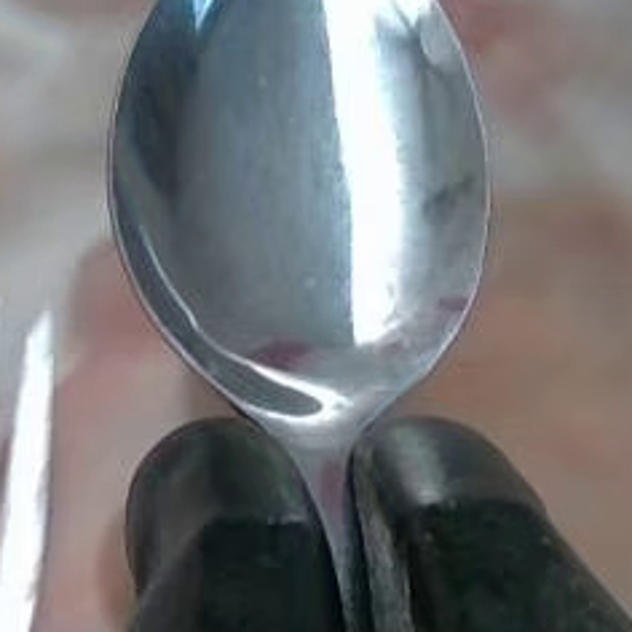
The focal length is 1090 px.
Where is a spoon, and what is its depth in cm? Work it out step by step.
Position in the image: (301, 162)
Endpoints: (148, 311), (467, 311)
Size in the image = 467 − 148 = 319 px
Physical size ≈ 3.7 cm
Depth = focal length × physical size / size in the image = 1090 × 3.7 / 319 = 12.6 cm
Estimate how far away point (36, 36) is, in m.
0.193
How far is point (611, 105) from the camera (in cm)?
19.3
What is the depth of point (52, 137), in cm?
17.3
